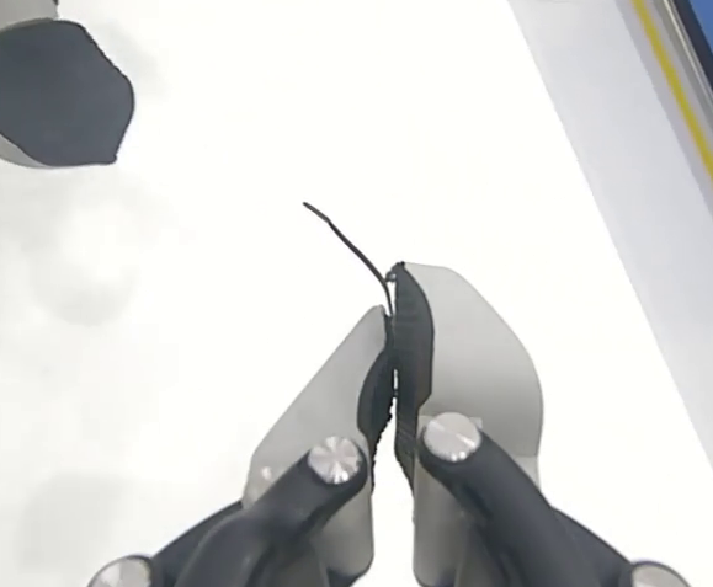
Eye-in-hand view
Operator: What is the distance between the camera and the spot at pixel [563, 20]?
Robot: Estimated at 178.3 cm.
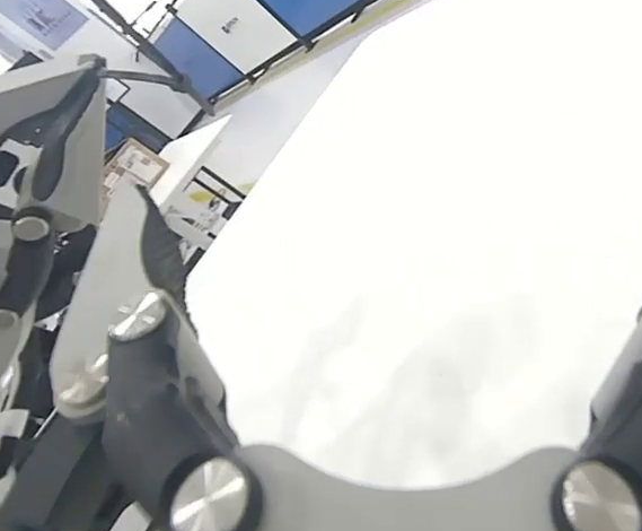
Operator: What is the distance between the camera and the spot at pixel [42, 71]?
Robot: Estimated at 15.6 cm.
